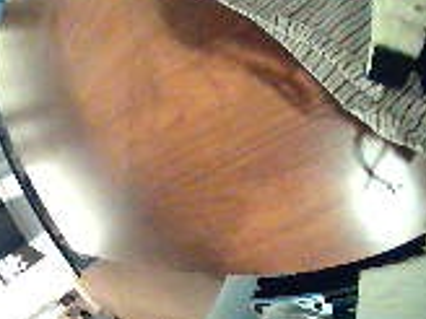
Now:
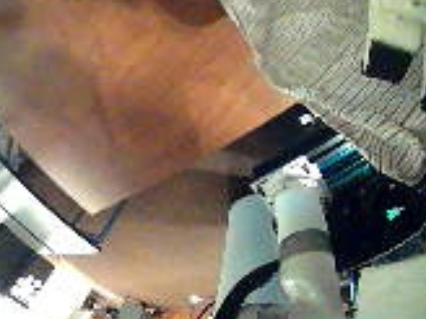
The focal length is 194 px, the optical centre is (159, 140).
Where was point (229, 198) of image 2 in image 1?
hidden
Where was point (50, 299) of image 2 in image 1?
[30, 282]
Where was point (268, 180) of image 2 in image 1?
[271, 304]
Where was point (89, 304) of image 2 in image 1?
[66, 301]
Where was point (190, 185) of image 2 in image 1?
hidden
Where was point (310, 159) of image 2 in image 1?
[325, 298]
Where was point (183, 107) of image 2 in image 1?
[185, 219]
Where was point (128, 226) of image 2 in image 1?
hidden
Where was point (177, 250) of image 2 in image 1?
[165, 286]
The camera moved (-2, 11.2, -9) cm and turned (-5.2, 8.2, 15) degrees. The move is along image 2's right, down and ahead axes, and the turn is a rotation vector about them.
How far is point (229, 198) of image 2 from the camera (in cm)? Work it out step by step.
Match in image 1: hidden, so can't triangulate
Depth by eye: about 133.1 cm
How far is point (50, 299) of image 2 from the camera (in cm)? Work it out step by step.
Match in image 1: (30, 282)
Lens distortion: too large to triangulate
Depth by eye: about 436.8 cm
